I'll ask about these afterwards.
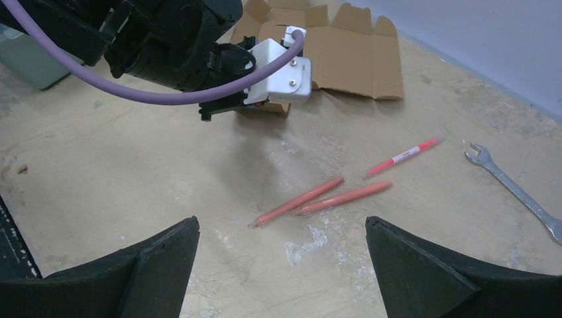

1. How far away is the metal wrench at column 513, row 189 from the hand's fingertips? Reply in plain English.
It measures 414 millimetres.
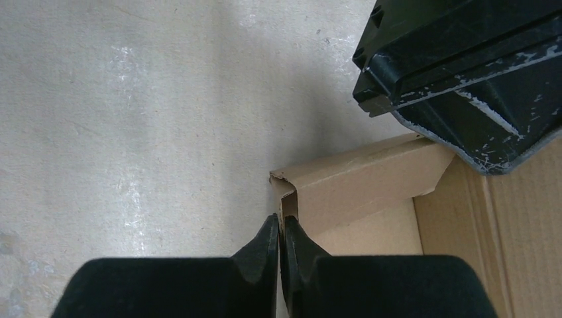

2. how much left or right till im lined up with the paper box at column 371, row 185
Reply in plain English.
Just about 45 millimetres right.
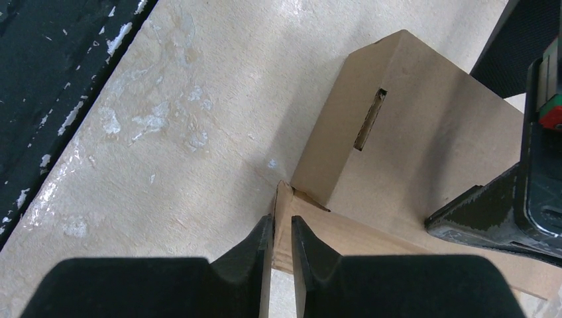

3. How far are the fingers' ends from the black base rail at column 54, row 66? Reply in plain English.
That's about 131 millimetres.
